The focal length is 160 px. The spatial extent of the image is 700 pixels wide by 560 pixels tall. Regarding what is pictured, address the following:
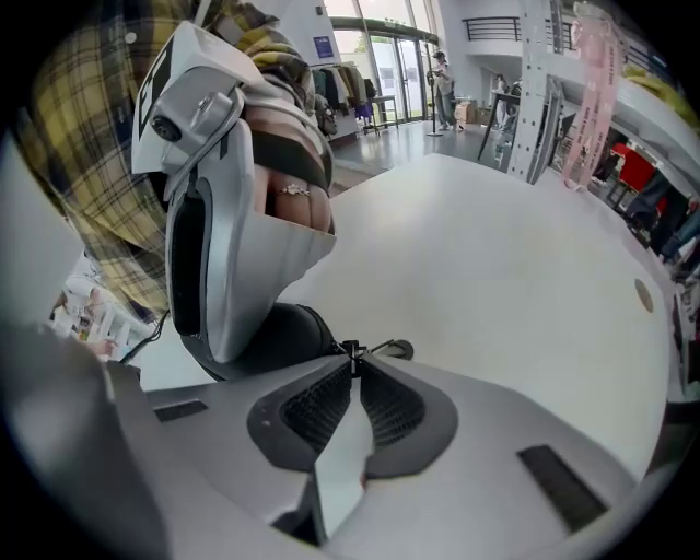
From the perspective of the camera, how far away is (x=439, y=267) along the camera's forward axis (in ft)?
0.527

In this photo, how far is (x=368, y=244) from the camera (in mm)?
204

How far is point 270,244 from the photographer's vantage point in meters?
0.084

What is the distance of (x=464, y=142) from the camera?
1708mm

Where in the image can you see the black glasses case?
(276, 334)

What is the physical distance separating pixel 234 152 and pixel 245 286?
0.248ft

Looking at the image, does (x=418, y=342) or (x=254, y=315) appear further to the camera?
(x=418, y=342)

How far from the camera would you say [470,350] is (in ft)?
0.354

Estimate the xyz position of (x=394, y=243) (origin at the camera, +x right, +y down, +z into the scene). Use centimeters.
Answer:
(4.9, -3.7, 19.5)

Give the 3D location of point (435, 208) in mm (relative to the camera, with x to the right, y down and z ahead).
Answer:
(120, -96, 218)

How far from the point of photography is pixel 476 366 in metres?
0.099

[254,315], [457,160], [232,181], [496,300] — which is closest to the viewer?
[232,181]

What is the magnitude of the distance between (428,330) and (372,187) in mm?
270

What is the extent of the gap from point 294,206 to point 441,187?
266 millimetres

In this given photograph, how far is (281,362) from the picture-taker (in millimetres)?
101

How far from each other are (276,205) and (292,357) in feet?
0.332

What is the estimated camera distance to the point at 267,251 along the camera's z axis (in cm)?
8.4

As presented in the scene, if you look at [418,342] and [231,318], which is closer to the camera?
[231,318]
